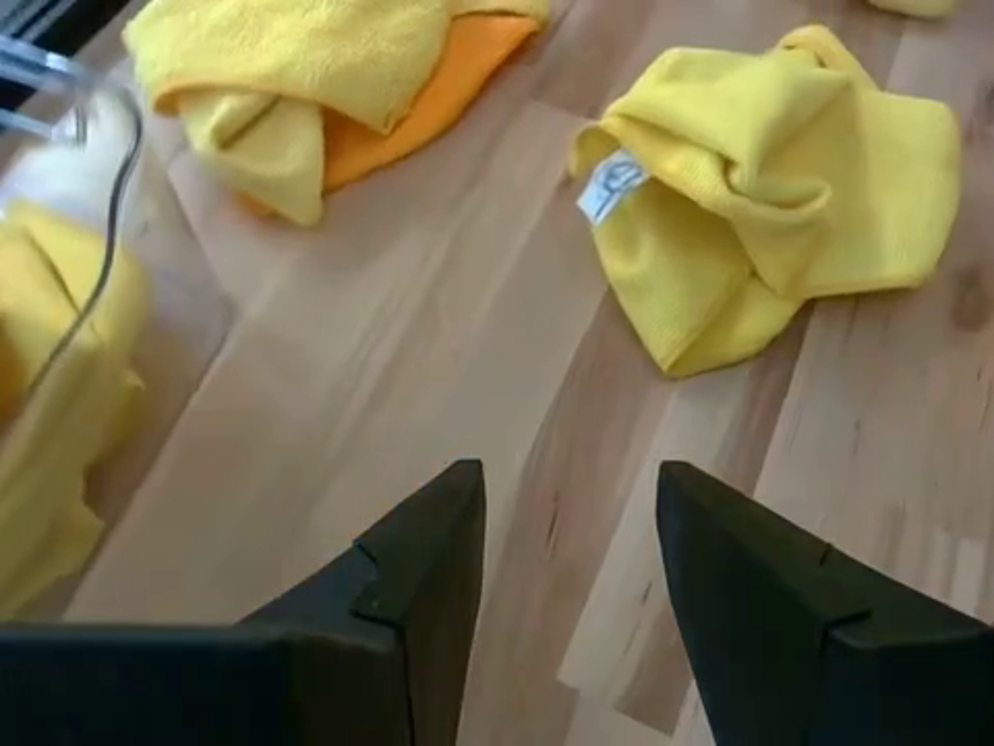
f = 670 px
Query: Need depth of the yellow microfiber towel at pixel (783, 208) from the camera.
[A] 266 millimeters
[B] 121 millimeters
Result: [A]
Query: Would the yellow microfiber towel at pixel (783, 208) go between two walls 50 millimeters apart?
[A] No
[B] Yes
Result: [A]
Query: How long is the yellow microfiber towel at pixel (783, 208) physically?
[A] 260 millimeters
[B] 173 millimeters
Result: [B]
